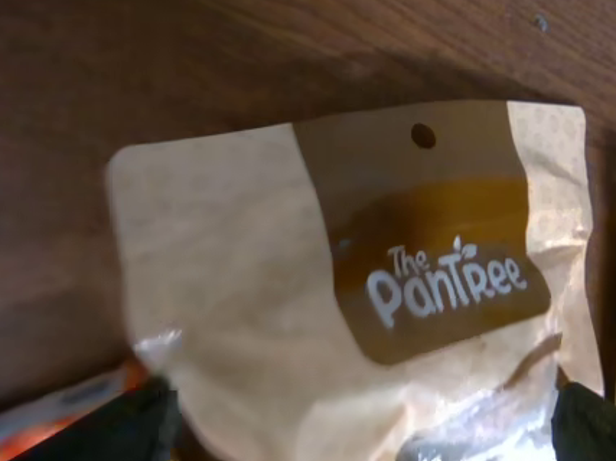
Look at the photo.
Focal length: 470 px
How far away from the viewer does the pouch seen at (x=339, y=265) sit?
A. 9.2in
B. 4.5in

B

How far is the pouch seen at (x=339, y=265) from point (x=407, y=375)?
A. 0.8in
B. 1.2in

B

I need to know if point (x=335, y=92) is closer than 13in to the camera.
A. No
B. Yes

B

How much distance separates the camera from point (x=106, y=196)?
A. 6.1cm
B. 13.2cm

B

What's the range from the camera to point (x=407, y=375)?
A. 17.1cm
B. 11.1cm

B

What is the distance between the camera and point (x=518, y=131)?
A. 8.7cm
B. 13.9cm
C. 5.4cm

B

